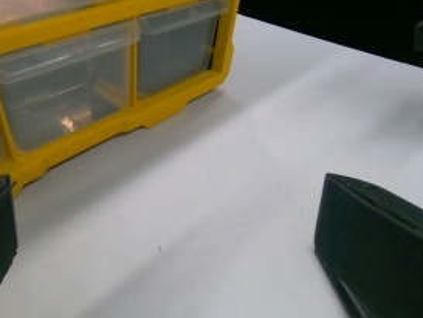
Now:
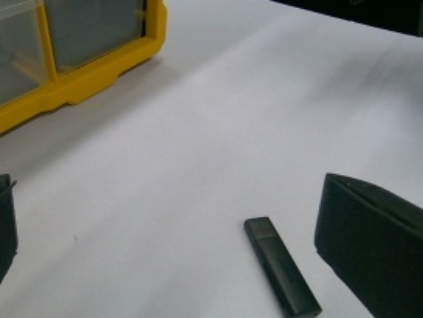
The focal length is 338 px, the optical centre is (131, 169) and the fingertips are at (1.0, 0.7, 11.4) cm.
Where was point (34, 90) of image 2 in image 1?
[116, 113]
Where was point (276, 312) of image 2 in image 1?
out of view
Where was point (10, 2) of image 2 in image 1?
[114, 38]
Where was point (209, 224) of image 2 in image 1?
[281, 244]
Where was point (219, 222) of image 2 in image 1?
[290, 243]
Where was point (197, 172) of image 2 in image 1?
[266, 197]
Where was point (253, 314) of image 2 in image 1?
out of view
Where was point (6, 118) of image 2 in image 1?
[92, 137]
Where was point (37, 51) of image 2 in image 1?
[123, 80]
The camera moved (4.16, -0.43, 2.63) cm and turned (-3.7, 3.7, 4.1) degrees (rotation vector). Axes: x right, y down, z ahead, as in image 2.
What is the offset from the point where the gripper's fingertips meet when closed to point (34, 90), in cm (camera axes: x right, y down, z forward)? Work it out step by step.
Match in image 1: (116, 113)
Lens distortion: small
Corrected for the turn = (116, 113) rotated by (3.7, -3.7, -4.1) degrees = (89, 92)
Disparity in x = 89 − 34 = 55 px
Pixels from centre = 89 − 131 = -42 px
Depth = (focal length × move right − pixels from centre × move ahead) / disparity = (338 × 4.16 − (-42) × 2.63) / 55 = (1406.08 − (-110.46)) / 55 = 1516.54 / 55 = 27.6 cm
Right of the camera = (x − centre x) × depth / focal length = (34 − 131) × 27.6 / 338 = -7.9 cm
Down from the camera = (y − centre y) × depth / focal length = (90 − 169) × 27.6 / 338 = -6.5 cm
From the fingertips = (right, down, depth) − fingertips = (-7.9, -6.5, 27.6) − (1.0, 0.7, 11.4) = (-8.9, -7.2, 16.2) cm
Would the fingertips close on that exact spot? no
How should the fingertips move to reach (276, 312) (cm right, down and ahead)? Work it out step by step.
Match in image 1: out of view, so can't triangulate
Depth by eye ≈ 17.5 cm
Right of the camera = (x − centre x) × depth / focal length = (276 − 131) × 17.5 / 338 = 7.5 cm
Down from the camera = (y − centre y) × depth / focal length = (312 − 169) × 17.5 / 338 = 7.4 cm
From the fingertips = (right, down, depth) − fingertips = (7.5, 7.4, 17.5) − (1.0, 0.7, 11.4) = (6.5, 6.7, 6.1) cm
Would the fingertips close on that exact spot? no
